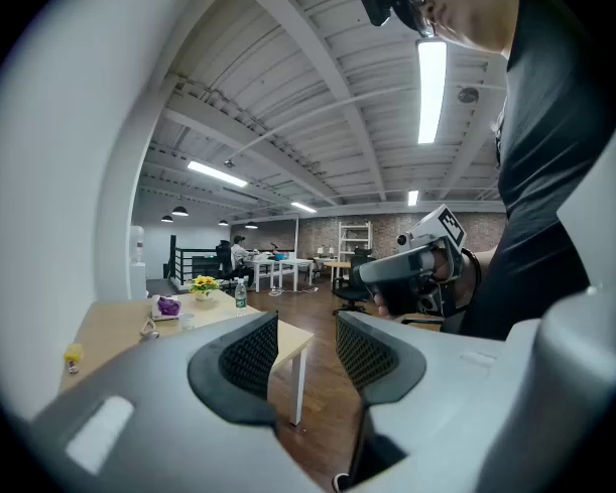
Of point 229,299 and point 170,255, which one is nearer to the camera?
point 229,299

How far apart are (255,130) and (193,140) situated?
3.906 feet

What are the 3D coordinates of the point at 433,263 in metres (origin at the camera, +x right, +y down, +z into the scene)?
(0.163, 0.023, 0.167)

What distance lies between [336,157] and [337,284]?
3.35m

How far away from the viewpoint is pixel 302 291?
372.2cm

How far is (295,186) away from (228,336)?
4463 millimetres

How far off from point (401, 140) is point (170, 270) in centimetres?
560.6

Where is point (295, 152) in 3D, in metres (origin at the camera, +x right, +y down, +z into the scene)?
(-0.222, -1.760, 2.565)

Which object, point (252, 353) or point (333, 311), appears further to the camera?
point (333, 311)

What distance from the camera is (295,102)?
4.771ft

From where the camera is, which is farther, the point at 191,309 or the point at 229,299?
the point at 229,299

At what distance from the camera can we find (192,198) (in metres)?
4.09

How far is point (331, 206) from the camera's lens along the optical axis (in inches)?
203.12

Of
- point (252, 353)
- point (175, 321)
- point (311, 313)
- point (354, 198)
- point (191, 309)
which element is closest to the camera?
point (252, 353)

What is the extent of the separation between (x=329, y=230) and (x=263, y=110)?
4129mm

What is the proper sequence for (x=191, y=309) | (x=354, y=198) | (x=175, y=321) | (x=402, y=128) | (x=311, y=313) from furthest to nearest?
(x=354, y=198) > (x=311, y=313) > (x=402, y=128) > (x=191, y=309) > (x=175, y=321)

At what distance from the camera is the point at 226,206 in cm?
496.6

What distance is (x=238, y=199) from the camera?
451.2cm

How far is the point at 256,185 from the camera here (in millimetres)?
4076

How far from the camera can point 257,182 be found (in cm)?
398.1

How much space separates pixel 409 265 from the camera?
6.23 inches

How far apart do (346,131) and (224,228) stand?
5201 mm

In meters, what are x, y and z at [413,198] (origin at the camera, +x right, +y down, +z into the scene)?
(2.389, -1.075, 2.947)
